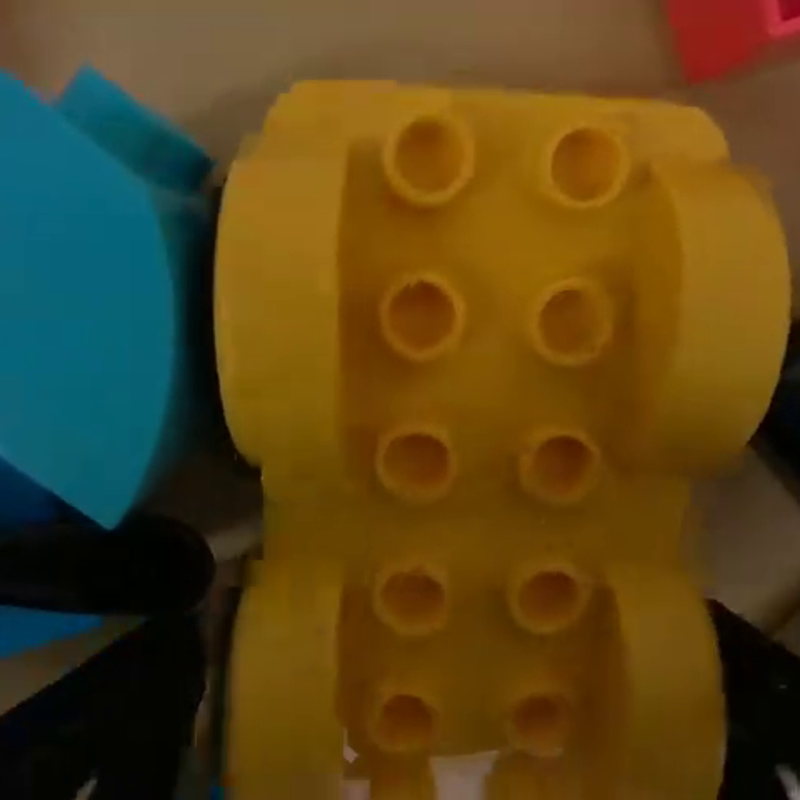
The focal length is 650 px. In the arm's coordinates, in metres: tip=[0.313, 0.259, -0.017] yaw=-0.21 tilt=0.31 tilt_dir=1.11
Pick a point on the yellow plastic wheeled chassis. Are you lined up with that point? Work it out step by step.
Yellow plastic wheeled chassis: at (489, 390)
Going straight down, the gripper lands at: (441, 642)
Error right in the picture ≈ 0.004 m
Error up in the picture ≈ 0.039 m
Picture right, in the arm's axes = (cos(yaw), sin(yaw)) = (cos(-0.21), sin(-0.21)) = (0.978, -0.208)
Picture up, in the arm's axes = (-sin(yaw), cos(yaw)) = (0.208, 0.978)
Move = error right * picture right + error up * picture up = 0.004 * (0.978, -0.208) + 0.039 * (0.208, 0.978) = (0.012, 0.037) m
New position = tip + move = (0.313, 0.259) + (0.012, 0.037) = (0.325, 0.296) m
Distance to move = sqrt(0.012^2 + 0.037^2) = 0.039 m
Lined up (within 0.02 m)? 0.039 >= 0.02, so no
